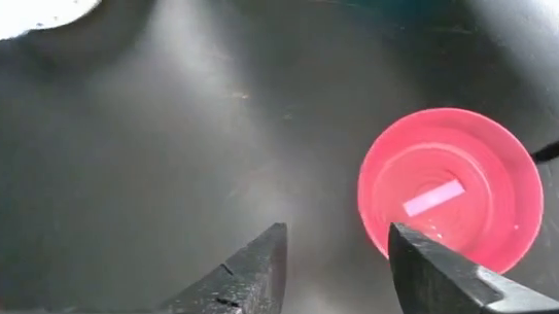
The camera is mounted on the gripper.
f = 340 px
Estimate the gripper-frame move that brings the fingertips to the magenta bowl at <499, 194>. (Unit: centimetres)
right: 12.7 centimetres / down: 3.7 centimetres / forward: 13.1 centimetres
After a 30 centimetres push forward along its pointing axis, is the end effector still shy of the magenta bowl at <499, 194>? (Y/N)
N
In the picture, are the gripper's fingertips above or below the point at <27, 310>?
above
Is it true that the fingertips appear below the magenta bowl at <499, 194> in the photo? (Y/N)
Y
